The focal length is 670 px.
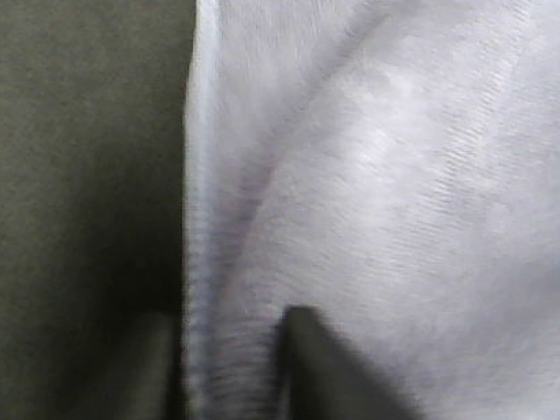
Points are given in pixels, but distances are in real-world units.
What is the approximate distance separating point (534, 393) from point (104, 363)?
9.6 centimetres

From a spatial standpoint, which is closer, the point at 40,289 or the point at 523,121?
the point at 40,289

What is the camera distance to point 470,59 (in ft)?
0.574

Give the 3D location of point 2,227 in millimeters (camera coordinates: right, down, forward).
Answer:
(-66, 4, 157)

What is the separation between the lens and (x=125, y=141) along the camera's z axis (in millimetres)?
168

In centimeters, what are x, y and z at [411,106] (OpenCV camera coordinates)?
(3.2, -2.5, 16.6)

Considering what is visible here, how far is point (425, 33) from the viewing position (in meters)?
0.178

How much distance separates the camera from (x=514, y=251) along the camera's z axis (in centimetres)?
16.6

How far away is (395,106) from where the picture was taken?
0.165 meters

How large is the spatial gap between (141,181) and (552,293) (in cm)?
10.0

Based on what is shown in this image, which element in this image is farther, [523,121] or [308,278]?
[523,121]

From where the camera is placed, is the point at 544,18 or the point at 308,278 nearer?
the point at 308,278

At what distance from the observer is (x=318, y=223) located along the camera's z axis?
14.9 cm

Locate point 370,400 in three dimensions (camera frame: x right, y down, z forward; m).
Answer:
(0.012, 0.025, 0.091)

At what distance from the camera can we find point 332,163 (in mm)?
155

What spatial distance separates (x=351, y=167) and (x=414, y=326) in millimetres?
38

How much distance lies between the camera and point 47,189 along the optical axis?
161 millimetres

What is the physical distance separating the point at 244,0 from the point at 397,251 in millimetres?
81

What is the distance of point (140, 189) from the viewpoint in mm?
165

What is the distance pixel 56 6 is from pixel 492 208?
0.122 m

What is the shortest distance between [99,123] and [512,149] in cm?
10.3
